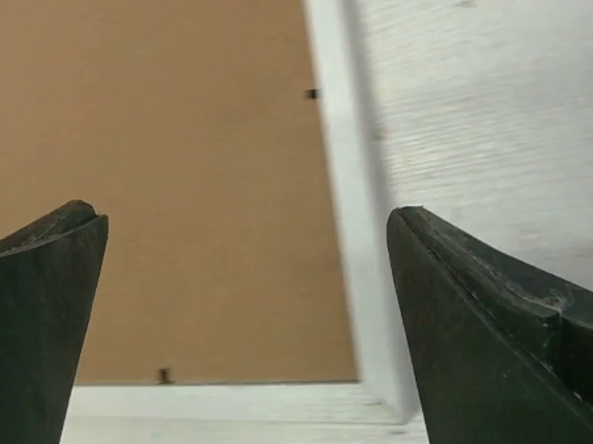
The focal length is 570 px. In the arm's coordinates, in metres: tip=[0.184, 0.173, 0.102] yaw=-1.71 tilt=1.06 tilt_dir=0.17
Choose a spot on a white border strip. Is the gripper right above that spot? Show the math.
White border strip: pixel (358, 179)
Going straight down, the gripper lands at: (362, 212)
Gap right in the picture ≈ -0.002 m
Gap up in the picture ≈ 0.014 m
Picture right, in the arm's axes = (cos(yaw), sin(yaw)) = (cos(-1.71), sin(-1.71)) = (-0.139, -0.990)
Picture up, in the arm's axes = (-sin(yaw), cos(yaw)) = (0.990, -0.139)
Move = gap right · picture right + gap up · picture up = -0.002 · (-0.139, -0.990) + 0.014 · (0.990, -0.139) = (0.014, 0.000) m
New position = tip + move = (0.184, 0.173) + (0.014, 0.000) = (0.198, 0.173) m
Distance to move = √(0.014² + 0.000²) = 0.014 m
Lined up (within 0.02 m)? 0.014 < 0.02, so yes
